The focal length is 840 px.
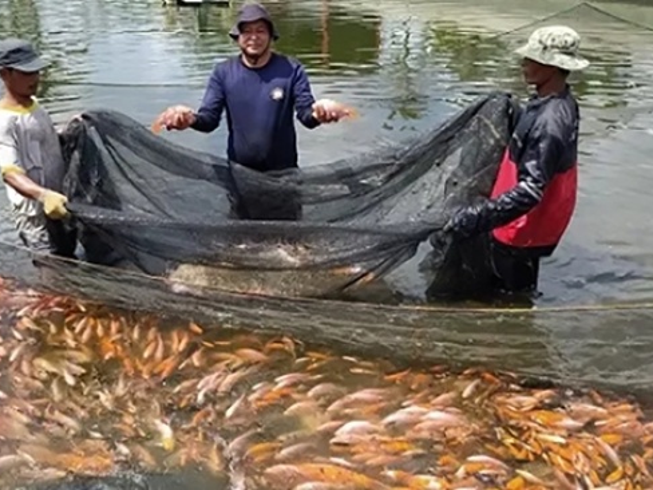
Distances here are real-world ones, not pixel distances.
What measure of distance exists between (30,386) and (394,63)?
36.6 feet

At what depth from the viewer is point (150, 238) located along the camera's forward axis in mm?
5627

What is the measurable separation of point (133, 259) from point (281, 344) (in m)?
1.26

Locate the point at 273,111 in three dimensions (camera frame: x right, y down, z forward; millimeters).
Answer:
(-373, -939, 5907)

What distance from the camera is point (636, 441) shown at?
449cm

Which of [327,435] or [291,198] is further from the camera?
[291,198]

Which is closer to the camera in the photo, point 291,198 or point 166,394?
point 166,394

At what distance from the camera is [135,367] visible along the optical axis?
5.19 metres

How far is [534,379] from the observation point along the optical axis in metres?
5.00

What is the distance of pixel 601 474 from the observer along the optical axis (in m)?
4.25

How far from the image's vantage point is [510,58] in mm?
15157

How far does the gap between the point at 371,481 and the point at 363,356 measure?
3.71ft

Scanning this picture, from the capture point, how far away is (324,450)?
14.6ft

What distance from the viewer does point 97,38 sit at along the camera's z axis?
1776 cm

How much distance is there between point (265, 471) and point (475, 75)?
1070 cm

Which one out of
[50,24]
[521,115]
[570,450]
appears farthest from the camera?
[50,24]

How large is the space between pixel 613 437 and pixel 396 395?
1.19m

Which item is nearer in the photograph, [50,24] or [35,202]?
[35,202]

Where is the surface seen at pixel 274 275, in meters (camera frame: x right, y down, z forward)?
(-0.35, 0.20, 5.68)

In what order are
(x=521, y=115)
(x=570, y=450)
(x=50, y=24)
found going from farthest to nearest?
(x=50, y=24) → (x=521, y=115) → (x=570, y=450)

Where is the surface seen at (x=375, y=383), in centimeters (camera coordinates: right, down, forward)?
(29, 83, 505)

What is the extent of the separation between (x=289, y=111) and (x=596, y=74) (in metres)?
9.44

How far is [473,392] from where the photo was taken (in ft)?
16.1
